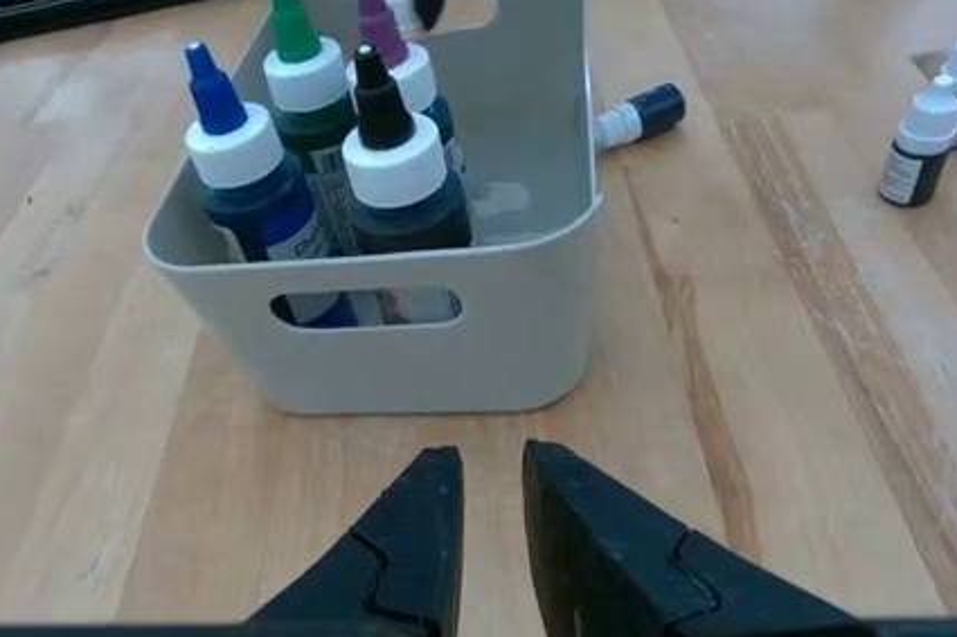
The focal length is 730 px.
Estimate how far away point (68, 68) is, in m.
0.537
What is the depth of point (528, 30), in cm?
32.0
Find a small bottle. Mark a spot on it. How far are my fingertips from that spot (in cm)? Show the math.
Where the fingertips would meet: pixel (485, 461), depth ≈ 11.0 cm
Small bottle: pixel (931, 122), depth ≈ 25.4 cm
Ahead = object depth - fingertip depth = 25.4 - 11.0 = 14.4 cm
Right of the fingertips ≈ 17.0 cm
Down from the fingertips ≈ -9.3 cm
Total distance = √(ahead² + right² + down²) = √(14.4² + 17.0² + (-9.3)²) = 24.1 cm
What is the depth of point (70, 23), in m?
0.591
